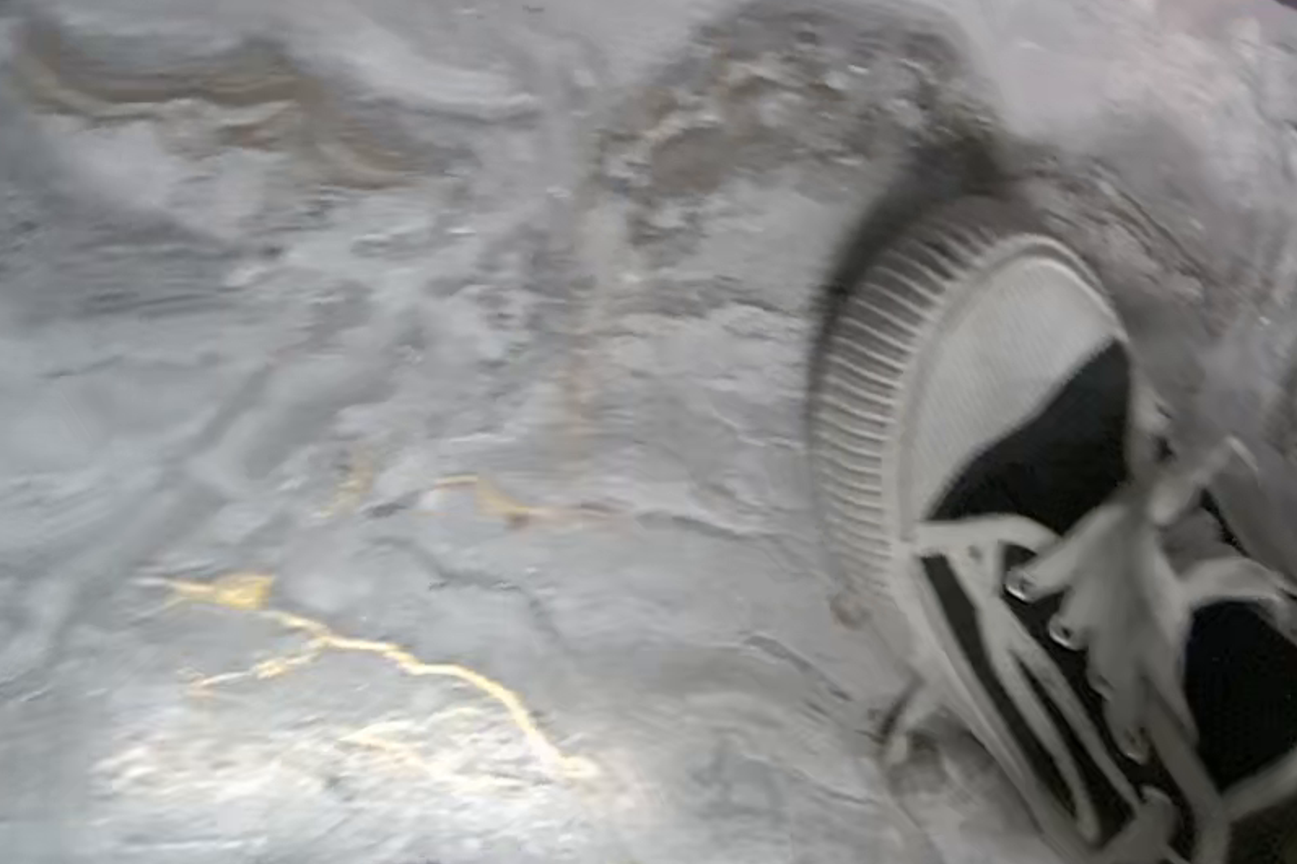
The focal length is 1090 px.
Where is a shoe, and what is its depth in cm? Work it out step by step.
Position in the image: (1174, 697)
Edge pixels: (967, 726), (1222, 514)
Apparent size = √((1222 - 967)² + (726 - 514)²) = 332 px
True size ≈ 8.5 cm
Distance from the camera = focal length × true size / apparent size = 1090 × 8.5 / 332 = 27.9 cm
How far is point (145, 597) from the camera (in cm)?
23.5
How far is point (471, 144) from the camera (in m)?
0.249
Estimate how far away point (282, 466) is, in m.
0.242
